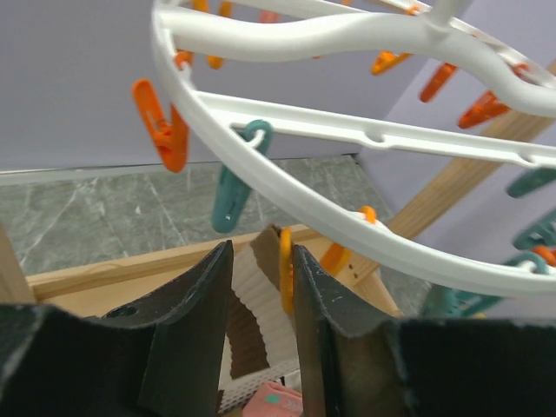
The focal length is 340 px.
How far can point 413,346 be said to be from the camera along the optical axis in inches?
1.26

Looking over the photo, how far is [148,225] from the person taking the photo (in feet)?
1.99

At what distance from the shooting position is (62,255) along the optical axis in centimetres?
52.2

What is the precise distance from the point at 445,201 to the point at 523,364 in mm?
513

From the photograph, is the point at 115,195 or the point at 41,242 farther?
the point at 115,195

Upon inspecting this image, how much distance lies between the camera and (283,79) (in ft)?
2.19

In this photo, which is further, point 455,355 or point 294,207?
point 294,207

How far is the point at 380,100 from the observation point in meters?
0.84

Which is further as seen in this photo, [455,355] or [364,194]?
[364,194]

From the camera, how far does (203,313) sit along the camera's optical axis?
3.65 inches

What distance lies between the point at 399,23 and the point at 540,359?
0.719 ft

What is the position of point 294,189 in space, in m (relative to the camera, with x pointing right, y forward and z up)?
(0.007, 0.131, 0.008)

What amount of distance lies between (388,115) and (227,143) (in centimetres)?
84.7

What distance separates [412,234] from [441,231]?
0.33 metres

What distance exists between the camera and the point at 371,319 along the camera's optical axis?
0.07m

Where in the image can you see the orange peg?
(285,272)

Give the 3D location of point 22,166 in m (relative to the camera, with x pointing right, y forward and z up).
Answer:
(-0.444, 0.585, 0.077)

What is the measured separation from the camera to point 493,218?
2.352ft
